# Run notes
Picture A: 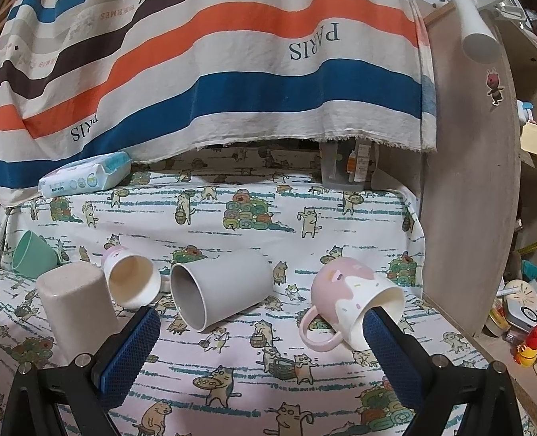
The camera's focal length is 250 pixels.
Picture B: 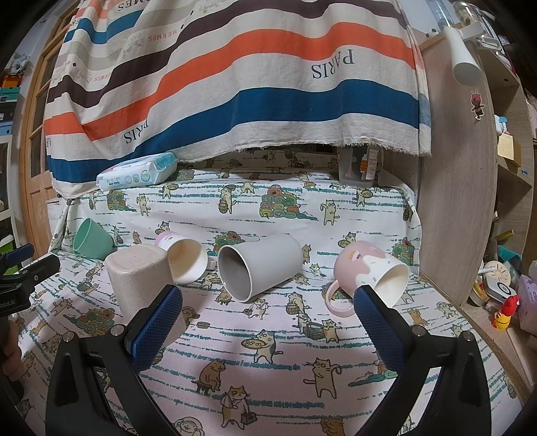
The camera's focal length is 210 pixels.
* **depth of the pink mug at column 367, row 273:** 23.2 centimeters
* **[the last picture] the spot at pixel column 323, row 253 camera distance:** 41.4 centimeters
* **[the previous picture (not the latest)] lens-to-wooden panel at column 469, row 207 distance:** 26.1 centimeters
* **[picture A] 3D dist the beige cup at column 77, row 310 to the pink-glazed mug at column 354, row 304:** 24.9 centimeters
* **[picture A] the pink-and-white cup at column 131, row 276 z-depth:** 31.6 centimeters
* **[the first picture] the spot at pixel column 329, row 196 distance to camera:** 38.2 centimeters
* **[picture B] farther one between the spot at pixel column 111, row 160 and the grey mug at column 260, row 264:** The spot at pixel column 111, row 160
